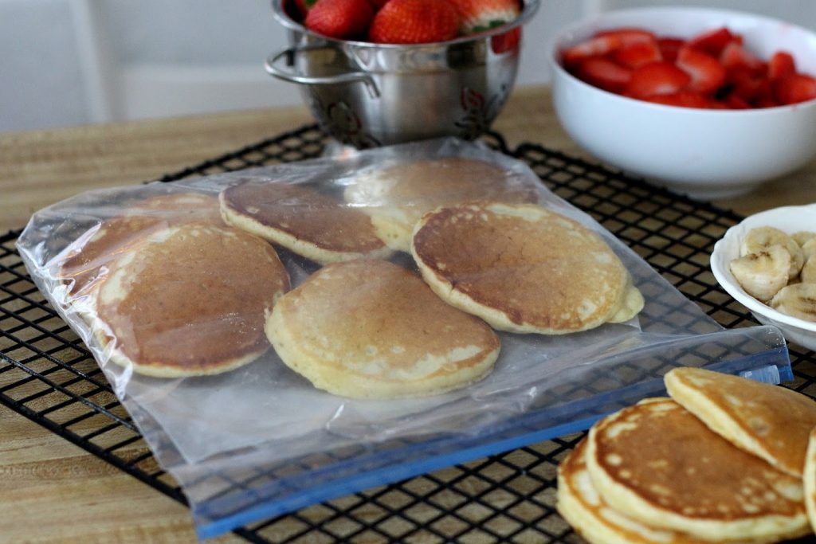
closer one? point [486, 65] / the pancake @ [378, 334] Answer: pancake @ [378, 334]
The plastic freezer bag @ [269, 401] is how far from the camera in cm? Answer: 57.2
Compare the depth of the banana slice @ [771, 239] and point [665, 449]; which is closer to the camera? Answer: point [665, 449]
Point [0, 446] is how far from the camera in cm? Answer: 59.5
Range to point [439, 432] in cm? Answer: 56.3
